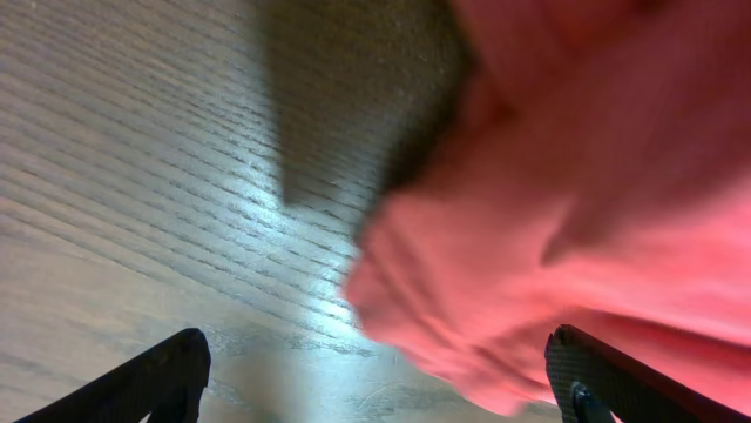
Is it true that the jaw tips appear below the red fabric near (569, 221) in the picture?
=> Yes.
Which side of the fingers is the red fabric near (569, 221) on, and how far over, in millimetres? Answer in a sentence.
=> Taken left-right from the claw, the red fabric near (569, 221) is located 61 mm to the right.
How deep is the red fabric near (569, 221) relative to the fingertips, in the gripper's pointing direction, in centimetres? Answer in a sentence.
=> Counting only the direction the gripper points, the red fabric near (569, 221) is ahead of the jaw tips by 3.6 cm.
